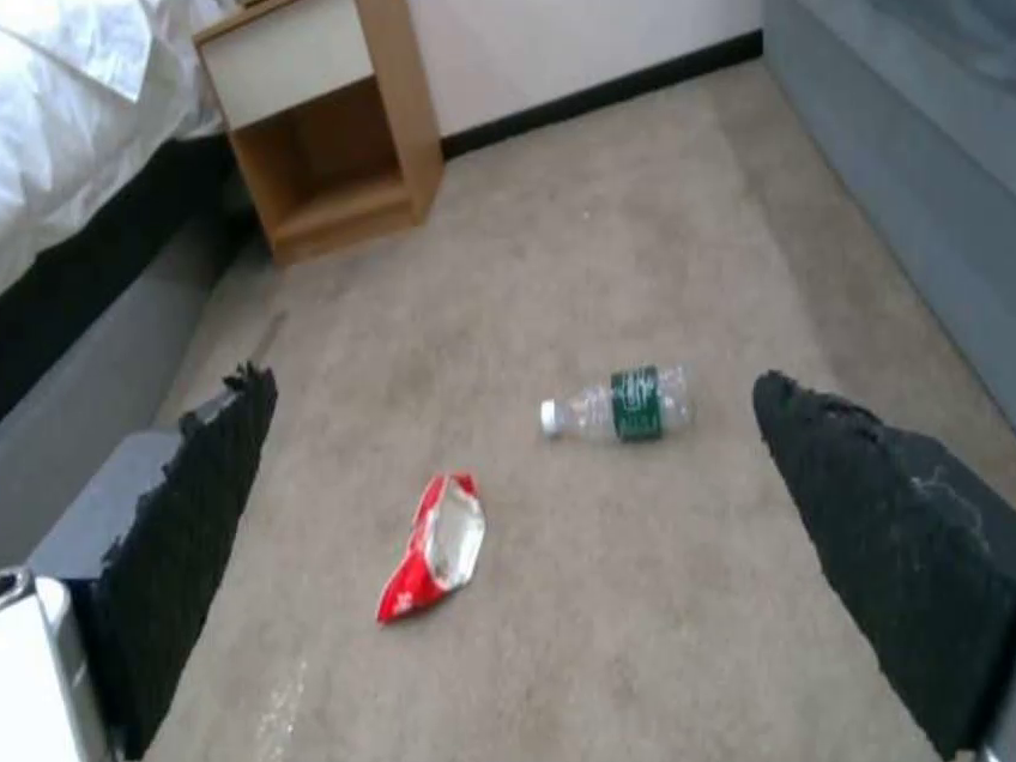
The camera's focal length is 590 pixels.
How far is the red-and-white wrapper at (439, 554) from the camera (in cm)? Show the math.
Actual size ≈ 7.6 cm
Edges: (409, 542), (473, 569)
Apparent size = √((473 - 409)² + (569 - 542)²) = 69 px
Depth = focal length · actual size / apparent size = 590 · 7.6 / 69 = 65.0 cm
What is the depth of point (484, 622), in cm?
60.5
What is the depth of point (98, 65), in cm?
100.1
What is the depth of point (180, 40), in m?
1.21
